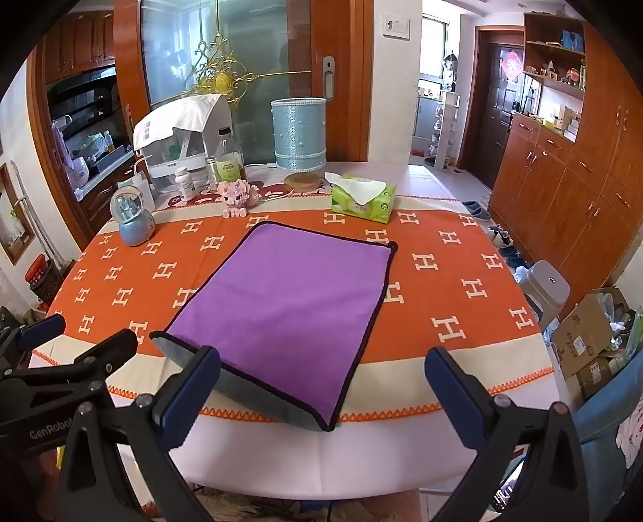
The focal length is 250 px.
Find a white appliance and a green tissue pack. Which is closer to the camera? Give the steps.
White appliance: pixel (177, 135), depth ≈ 55.8 cm
Green tissue pack: pixel (356, 196), depth ≈ 48.2 cm
Compare the depths: 48.2 < 55.8
Answer: green tissue pack
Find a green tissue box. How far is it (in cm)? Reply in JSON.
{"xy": [378, 209], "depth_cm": 50.0}
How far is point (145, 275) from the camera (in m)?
0.427
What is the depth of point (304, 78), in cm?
60.6
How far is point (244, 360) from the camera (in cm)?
31.0
